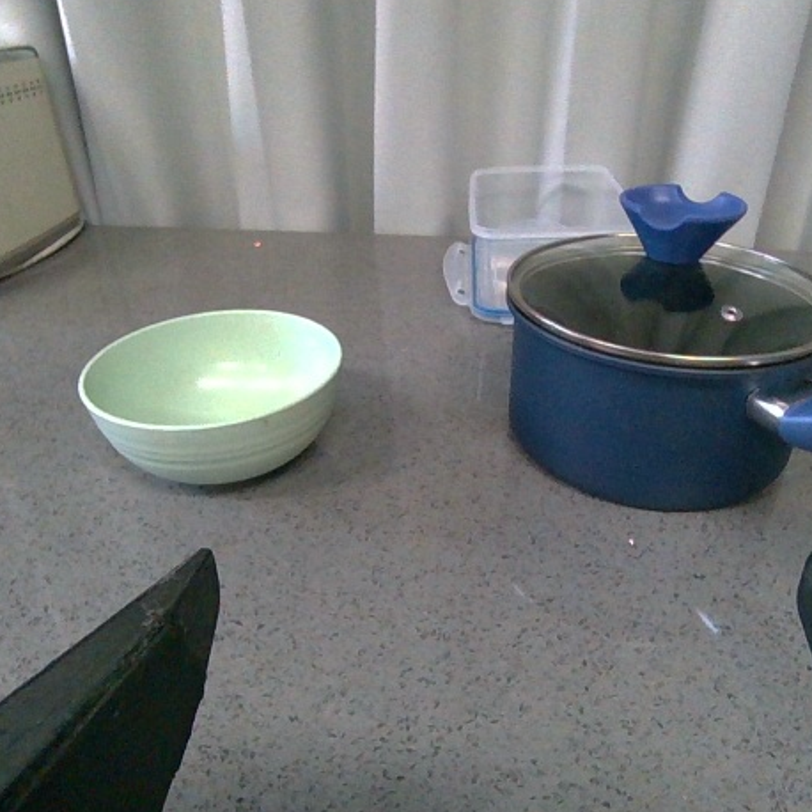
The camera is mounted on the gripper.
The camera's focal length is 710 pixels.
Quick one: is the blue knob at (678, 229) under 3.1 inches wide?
yes
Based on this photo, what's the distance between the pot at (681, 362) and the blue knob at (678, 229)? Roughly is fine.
3 inches
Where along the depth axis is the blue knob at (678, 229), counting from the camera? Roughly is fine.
13 inches
